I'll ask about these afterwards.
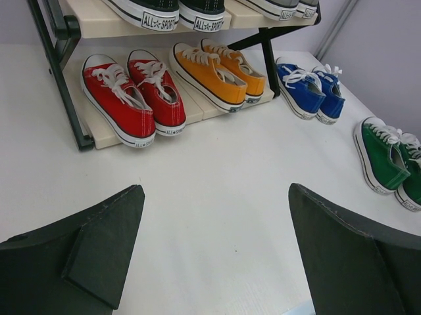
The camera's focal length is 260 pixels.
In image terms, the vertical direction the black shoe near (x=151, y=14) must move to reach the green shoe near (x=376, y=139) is down.
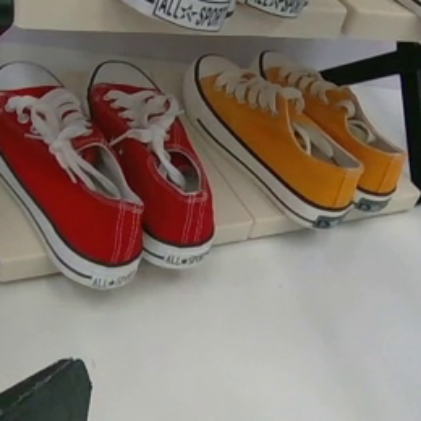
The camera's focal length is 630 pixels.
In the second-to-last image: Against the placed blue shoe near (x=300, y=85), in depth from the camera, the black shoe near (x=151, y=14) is closer.
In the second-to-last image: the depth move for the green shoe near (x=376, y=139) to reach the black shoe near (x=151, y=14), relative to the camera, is closer
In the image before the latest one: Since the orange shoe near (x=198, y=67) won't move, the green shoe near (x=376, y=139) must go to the left in the image to meet it.
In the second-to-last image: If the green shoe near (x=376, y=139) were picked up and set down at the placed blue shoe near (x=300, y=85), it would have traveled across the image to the left.
